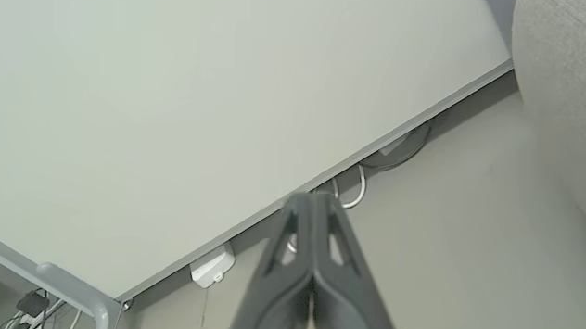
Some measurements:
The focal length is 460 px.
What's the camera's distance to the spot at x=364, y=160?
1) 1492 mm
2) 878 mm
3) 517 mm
2)
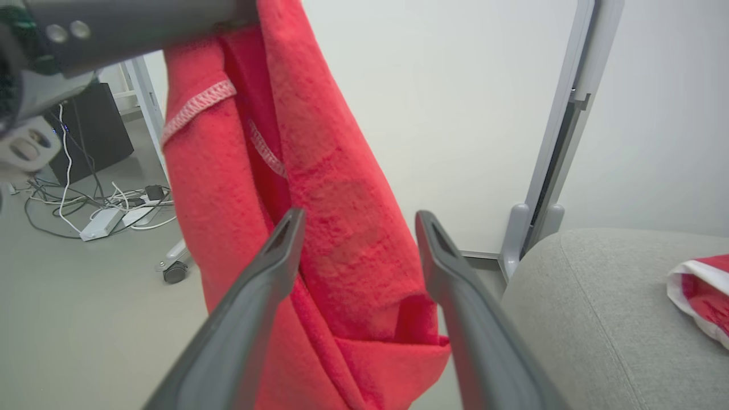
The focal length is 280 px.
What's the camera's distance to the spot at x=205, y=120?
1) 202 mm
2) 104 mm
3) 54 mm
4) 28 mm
2)
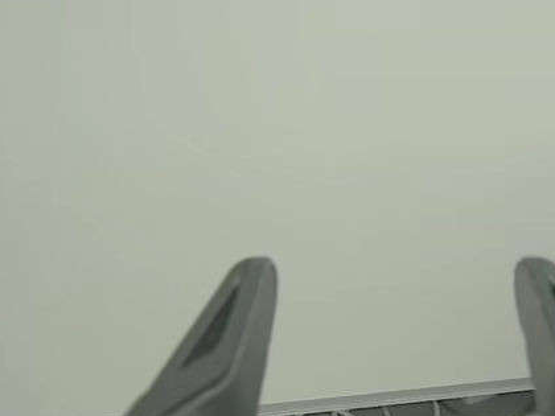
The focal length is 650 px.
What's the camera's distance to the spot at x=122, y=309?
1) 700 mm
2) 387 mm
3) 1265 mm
1)
